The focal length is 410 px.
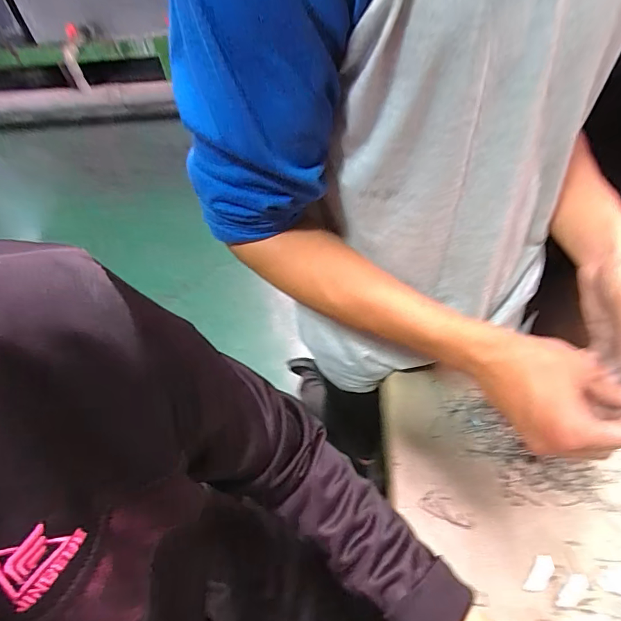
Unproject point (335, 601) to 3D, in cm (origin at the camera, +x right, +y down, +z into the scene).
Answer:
(3.4, 39.4, 52.8)

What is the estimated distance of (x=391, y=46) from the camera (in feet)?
0.78

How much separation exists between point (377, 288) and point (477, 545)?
0.29 m

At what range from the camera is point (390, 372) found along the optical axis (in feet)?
1.71

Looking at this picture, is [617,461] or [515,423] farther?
[617,461]

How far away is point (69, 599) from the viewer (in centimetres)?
17.2

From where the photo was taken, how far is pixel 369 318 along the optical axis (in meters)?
0.34

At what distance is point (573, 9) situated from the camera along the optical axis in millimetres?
264

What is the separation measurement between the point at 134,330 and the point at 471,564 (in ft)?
1.32

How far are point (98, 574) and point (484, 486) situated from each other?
0.39 meters

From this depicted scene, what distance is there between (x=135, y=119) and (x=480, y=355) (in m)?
2.60

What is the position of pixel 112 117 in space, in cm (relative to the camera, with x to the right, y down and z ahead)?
(-112.1, -108.0, 240.2)

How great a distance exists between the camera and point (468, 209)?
1.108ft

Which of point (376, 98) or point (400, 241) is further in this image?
point (400, 241)

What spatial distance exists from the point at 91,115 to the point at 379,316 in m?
2.68

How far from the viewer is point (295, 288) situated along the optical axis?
348 millimetres

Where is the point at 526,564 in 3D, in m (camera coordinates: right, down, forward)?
(0.214, 0.252, 0.390)

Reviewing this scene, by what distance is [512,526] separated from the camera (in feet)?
1.35

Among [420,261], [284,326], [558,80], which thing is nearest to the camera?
[558,80]

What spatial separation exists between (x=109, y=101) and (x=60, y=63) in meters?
0.29

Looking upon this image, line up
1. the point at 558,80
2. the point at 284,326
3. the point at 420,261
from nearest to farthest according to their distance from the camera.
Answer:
1. the point at 558,80
2. the point at 420,261
3. the point at 284,326

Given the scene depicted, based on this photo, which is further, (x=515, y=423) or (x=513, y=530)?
(x=513, y=530)

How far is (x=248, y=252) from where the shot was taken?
34.7 centimetres
